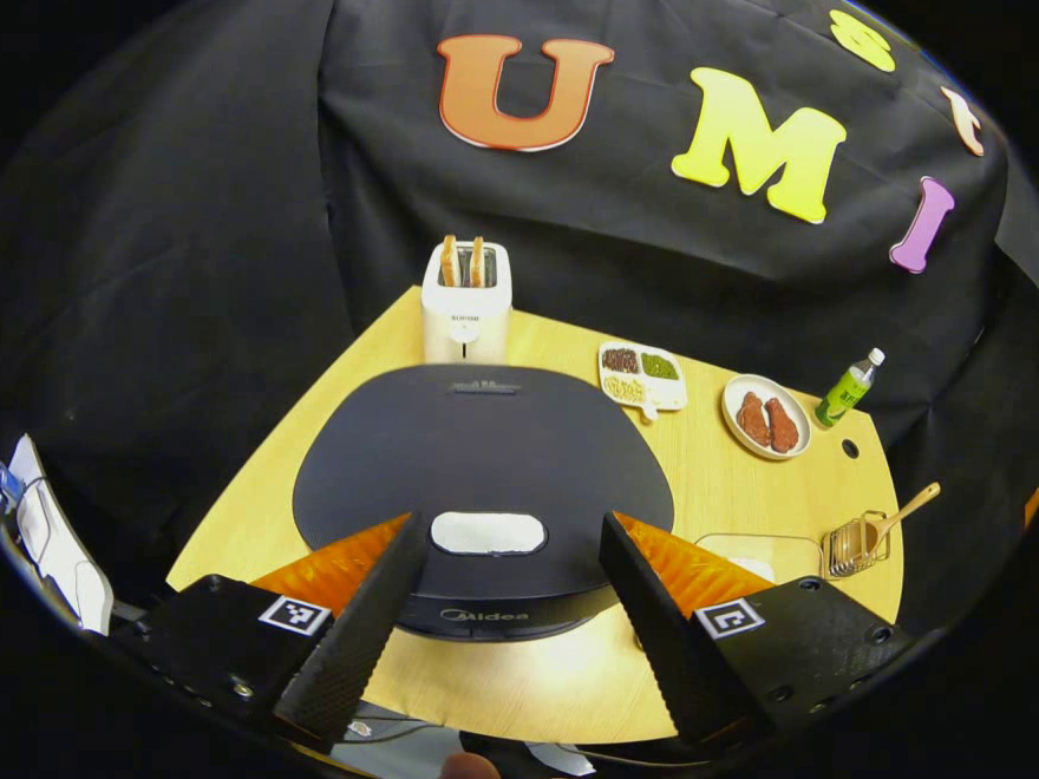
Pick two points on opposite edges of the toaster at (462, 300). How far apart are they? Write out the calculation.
Physical size ≈ 11.0 cm
Opposite edges: (420, 300), (511, 300)
Size in the image = 511 − 420 = 91 px
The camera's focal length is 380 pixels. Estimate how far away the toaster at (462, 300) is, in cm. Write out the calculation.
Depth = focal length × physical size / size in the image = 380 × 11.0 / 91 = 45.9 cm
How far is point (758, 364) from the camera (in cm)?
74.4
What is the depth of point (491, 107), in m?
0.504
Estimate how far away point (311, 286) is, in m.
0.707
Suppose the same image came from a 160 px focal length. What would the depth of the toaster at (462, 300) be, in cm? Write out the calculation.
Depth = focal length × physical size / size in the image = 160 × 11.0 / 91 = 19.3 cm
